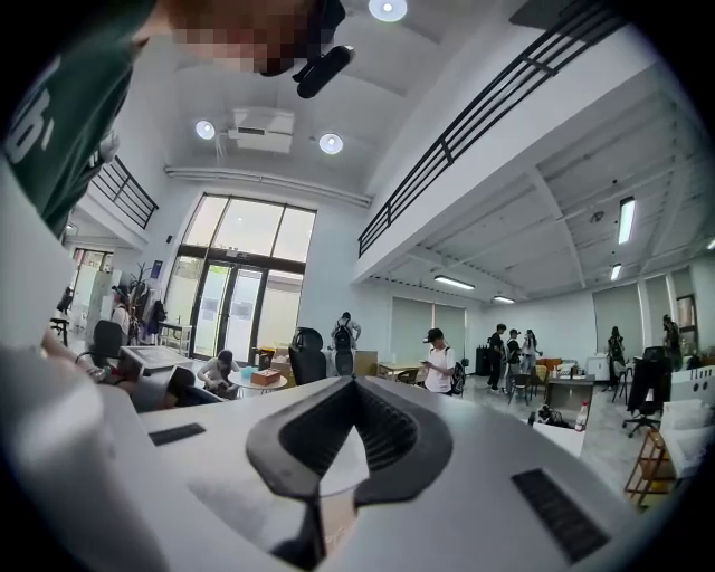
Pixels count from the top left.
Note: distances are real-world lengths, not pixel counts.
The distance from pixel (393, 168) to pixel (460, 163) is 2.49 m.
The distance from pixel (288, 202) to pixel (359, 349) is 4.31 m.
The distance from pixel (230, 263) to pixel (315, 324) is 2.57 m.
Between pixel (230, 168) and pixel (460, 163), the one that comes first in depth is pixel (460, 163).
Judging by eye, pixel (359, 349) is 3.93 m from the camera.
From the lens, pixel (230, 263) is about 3.47 m away.
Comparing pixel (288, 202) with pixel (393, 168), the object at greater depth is pixel (288, 202).
